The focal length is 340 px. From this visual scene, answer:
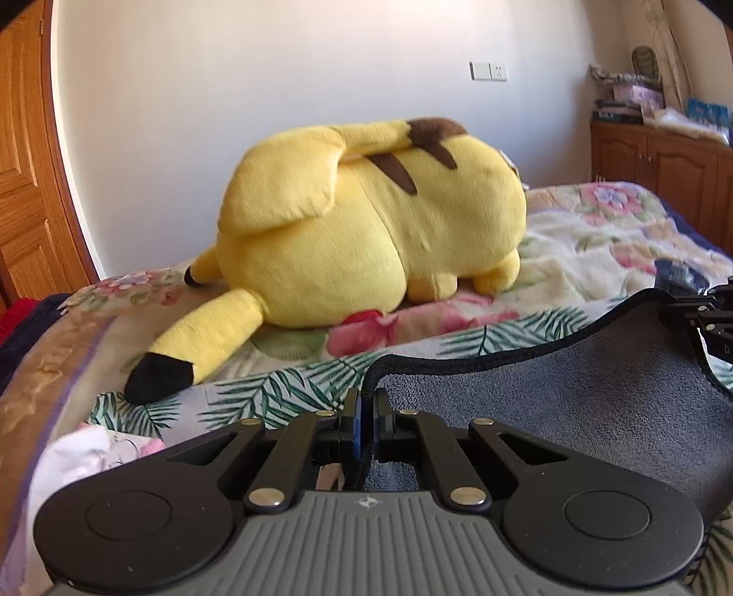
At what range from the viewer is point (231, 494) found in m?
0.07

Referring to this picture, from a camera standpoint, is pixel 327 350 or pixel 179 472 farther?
pixel 327 350

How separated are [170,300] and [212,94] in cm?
103.4

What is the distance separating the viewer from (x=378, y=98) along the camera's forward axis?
1.13 meters

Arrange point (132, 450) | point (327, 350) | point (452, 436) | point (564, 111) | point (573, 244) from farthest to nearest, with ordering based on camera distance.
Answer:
point (564, 111) → point (573, 244) → point (327, 350) → point (132, 450) → point (452, 436)

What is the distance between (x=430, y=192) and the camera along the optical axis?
1.155 feet

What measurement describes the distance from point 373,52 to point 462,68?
37.1 centimetres

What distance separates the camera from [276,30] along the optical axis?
91.9 cm

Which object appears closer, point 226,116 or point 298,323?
point 298,323

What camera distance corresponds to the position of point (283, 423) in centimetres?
23.7

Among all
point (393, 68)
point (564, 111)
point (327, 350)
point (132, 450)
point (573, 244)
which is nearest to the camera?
point (132, 450)

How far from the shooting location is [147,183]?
1135mm

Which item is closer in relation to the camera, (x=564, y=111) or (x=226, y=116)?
(x=226, y=116)

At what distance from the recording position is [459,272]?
389 mm

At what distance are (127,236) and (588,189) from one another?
171.8 centimetres

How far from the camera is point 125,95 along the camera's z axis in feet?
2.97

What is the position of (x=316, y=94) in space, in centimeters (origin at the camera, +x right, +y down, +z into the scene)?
(-20.4, -85.1, 109.0)

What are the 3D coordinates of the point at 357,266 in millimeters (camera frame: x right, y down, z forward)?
(-13, -51, 340)

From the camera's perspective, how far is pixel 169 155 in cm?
109.8

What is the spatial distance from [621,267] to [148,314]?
0.72 meters

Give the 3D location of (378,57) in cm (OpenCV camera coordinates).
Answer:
(3.4, -100.6, 103.8)

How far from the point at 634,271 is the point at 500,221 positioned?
25.4 cm

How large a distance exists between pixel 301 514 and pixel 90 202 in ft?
5.66
